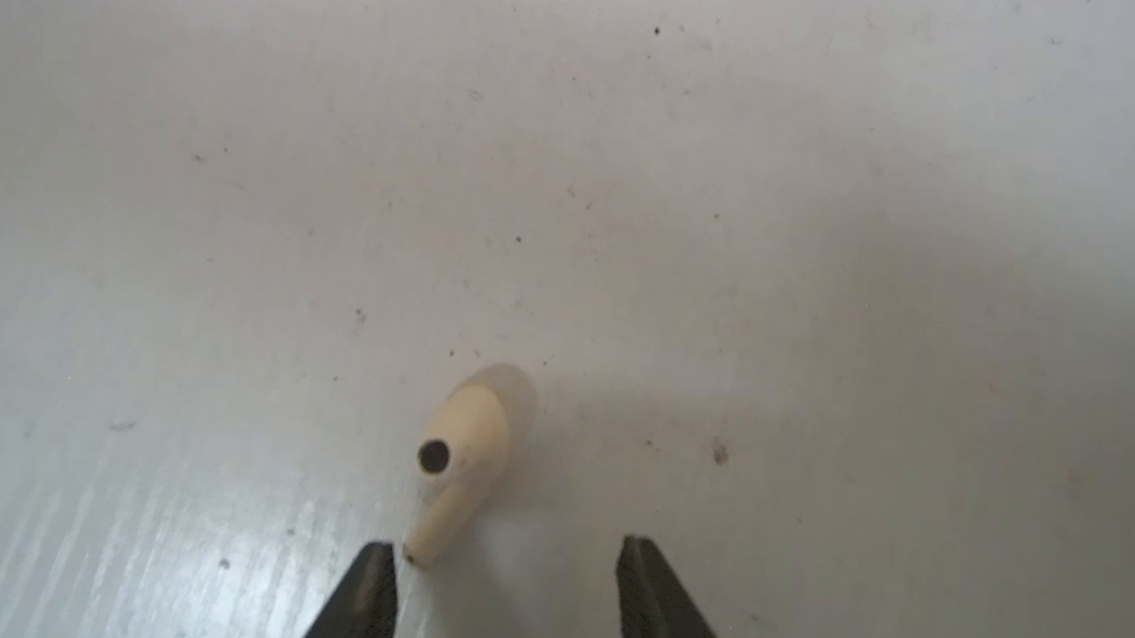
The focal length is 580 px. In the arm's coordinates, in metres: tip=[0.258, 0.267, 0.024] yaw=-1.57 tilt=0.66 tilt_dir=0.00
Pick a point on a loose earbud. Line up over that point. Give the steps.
Loose earbud: pixel (462, 458)
Spot straight below the gripper: (502, 545)
Error right in the image ≈ -0.007 m
Error up in the image ≈ 0.016 m
Image right, in the arm's axes = (cos(yaw), sin(yaw)) = (cos(-1.57), sin(-1.57)) = (0.001, -1.000)
Image up, in the arm's axes = (-sin(yaw), cos(yaw)) = (1.000, 0.001)
Move = error right × image right + error up × image up = -0.007 × (0.001, -1.000) + 0.016 × (1.000, 0.001) = (0.016, 0.007) m
Goal = tip + move = (0.258, 0.267) + (0.016, 0.007) = (0.274, 0.274) m
Length of the move = √(0.016² + 0.007²) = 0.017 m
Lined up to begin with (within 0.02 m)? 0.017 < 0.02, so yes
